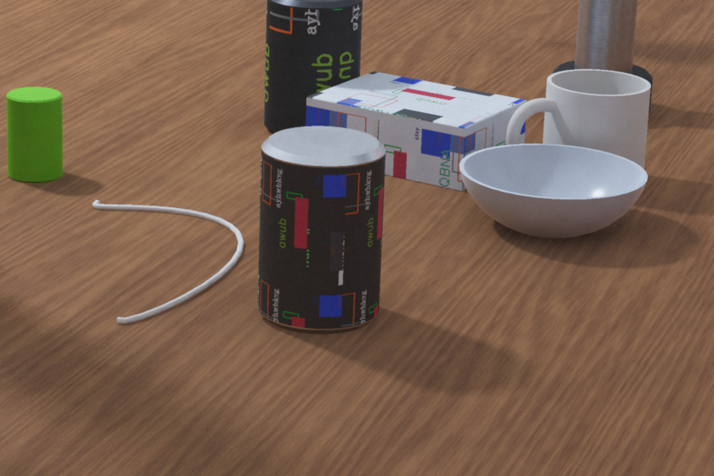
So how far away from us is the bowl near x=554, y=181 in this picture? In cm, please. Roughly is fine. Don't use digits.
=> one hundred fifty-five centimetres
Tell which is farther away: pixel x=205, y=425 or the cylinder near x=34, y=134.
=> the cylinder near x=34, y=134
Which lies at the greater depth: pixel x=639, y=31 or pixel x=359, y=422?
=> pixel x=639, y=31
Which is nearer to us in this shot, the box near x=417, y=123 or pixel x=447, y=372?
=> pixel x=447, y=372
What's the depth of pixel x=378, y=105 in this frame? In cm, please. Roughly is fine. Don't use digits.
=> one hundred sixty centimetres
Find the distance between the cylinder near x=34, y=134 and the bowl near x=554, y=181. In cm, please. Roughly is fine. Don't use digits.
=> thirty-seven centimetres
